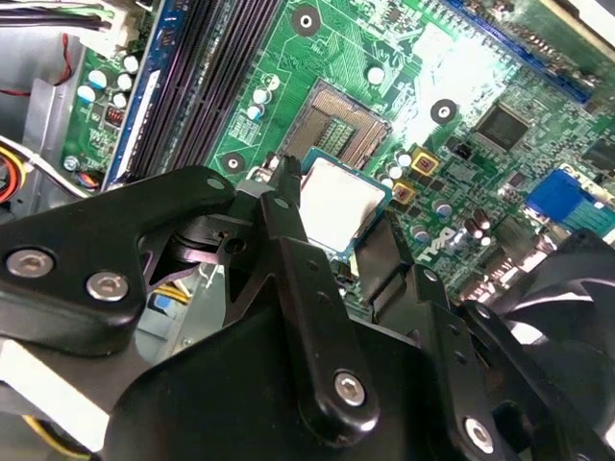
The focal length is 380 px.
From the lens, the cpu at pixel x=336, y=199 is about 14.9 cm away.
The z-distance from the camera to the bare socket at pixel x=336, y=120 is 18.2 cm.
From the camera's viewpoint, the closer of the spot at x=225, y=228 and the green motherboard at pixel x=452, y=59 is the spot at x=225, y=228.
